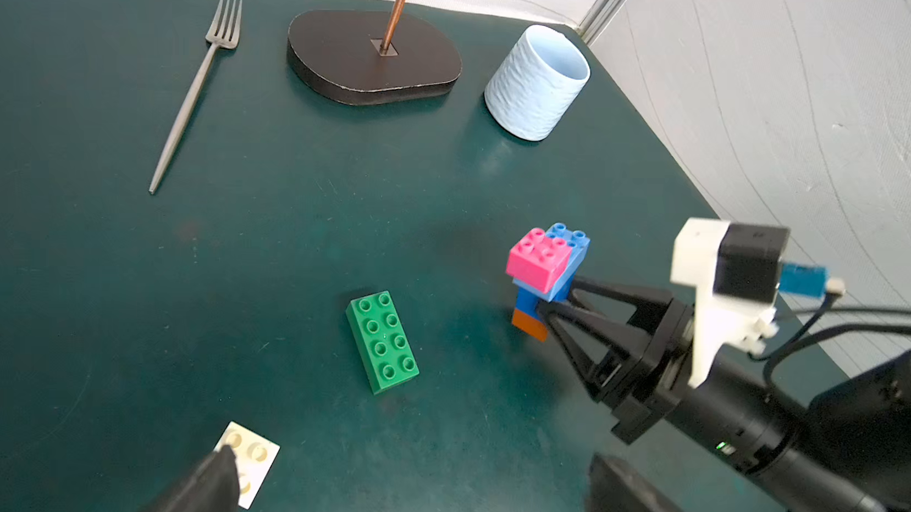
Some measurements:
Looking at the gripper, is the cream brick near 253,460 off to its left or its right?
left
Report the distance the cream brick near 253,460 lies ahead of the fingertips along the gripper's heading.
Something like 2.9in.
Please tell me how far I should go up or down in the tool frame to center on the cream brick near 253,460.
It's 3.5in down.
